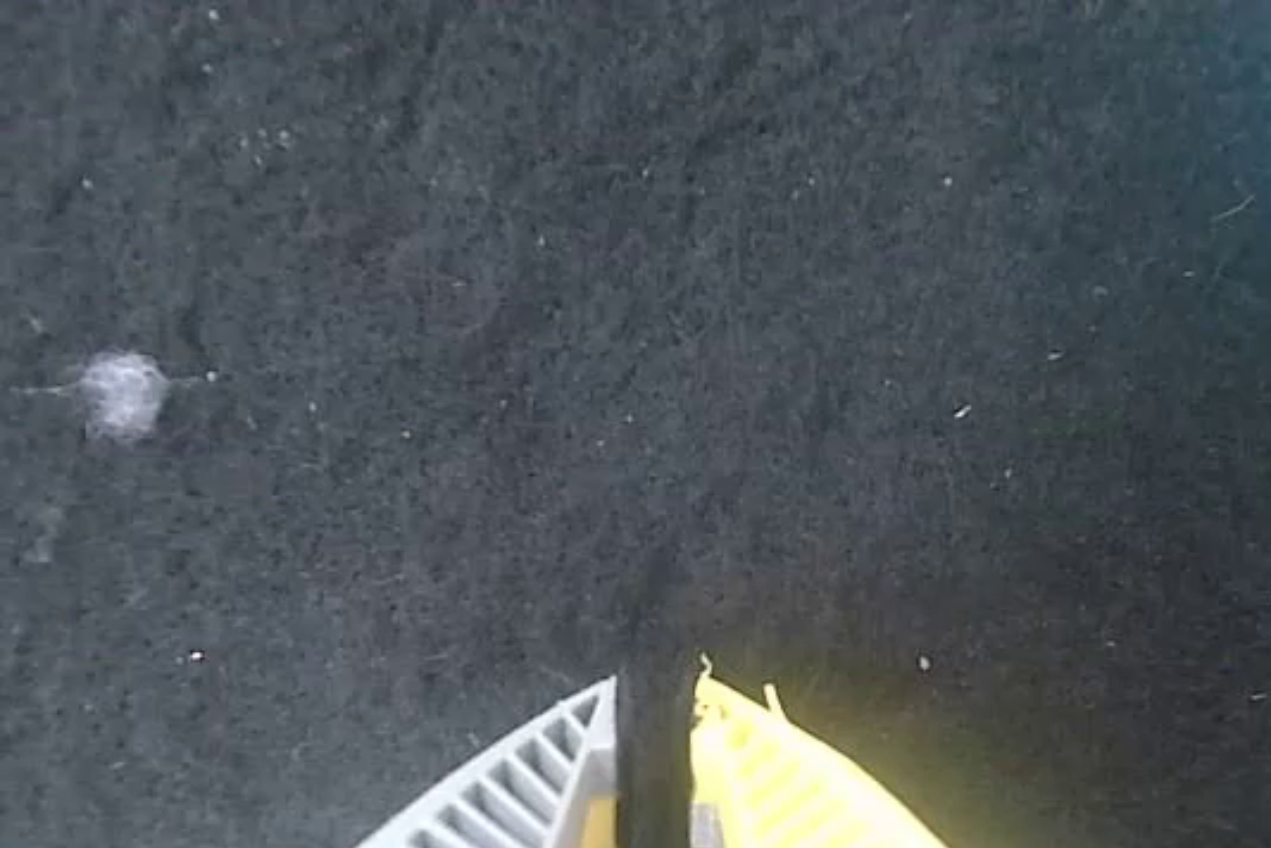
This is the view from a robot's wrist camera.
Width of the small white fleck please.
11 mm
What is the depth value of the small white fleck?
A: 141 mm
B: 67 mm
A
